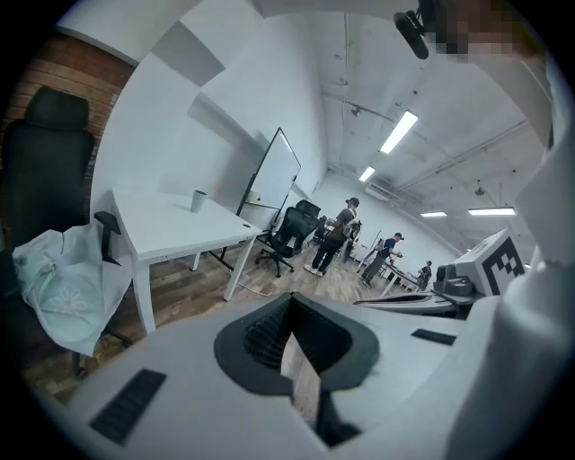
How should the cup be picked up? Grip it gently around its sides and keep it upright in case there is something inside.
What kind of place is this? An office or workshop space
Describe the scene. A wide fisheye view shows a bright indoor room with white walls, a wood-look floor and ceiling lights. Desks and black office chairs stand along the left side, with a whiteboard behind them. A few people are standing in the background, and parts of the gripper fill the foreground.
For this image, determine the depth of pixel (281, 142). About 139.2 cm.
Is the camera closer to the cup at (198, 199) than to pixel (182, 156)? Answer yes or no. Yes.
